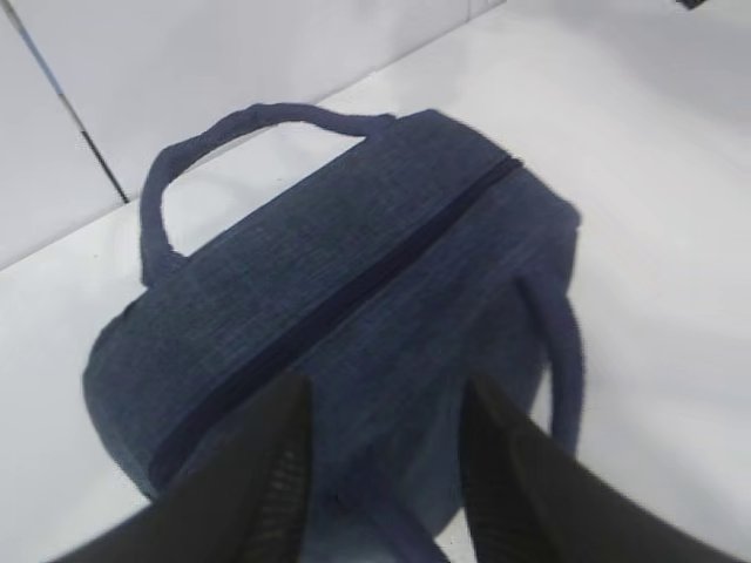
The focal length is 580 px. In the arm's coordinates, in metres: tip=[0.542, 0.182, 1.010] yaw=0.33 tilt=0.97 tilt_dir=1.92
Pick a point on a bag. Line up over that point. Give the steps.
Bag: at (353, 283)
Where the gripper would land: below the image
Gap right in the image ≈ -0.012 m
Gap up in the image ≈ 0.064 m
Image right, in the arm's axes = (cos(yaw), sin(yaw)) = (cos(0.33), sin(0.33)) = (0.946, 0.324)
Image up, in the arm's axes = (-sin(yaw), cos(yaw)) = (-0.324, 0.946)
Move = gap right × image right + gap up × image up = -0.012 × (0.946, 0.324) + 0.064 × (-0.324, 0.946) = (-0.032, 0.057) m
Goal = tip + move = (0.542, 0.182) + (-0.032, 0.057) = (0.510, 0.239) m
Length of the move = √((-0.032)² + 0.057²) = 0.065 m
Lined up already (within 0.02 m)? 0.065 ≥ 0.02, so no
